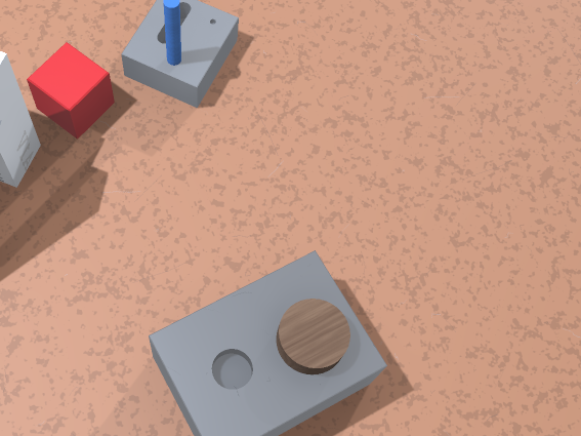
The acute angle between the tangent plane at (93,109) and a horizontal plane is 90°.
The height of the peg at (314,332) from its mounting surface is 1.5 cm.
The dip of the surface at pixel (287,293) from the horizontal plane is 0°.
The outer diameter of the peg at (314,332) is 3.7 cm.
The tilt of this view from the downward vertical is 25°.
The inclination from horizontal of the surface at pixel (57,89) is 0°.
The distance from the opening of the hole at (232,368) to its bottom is 1.0 cm.
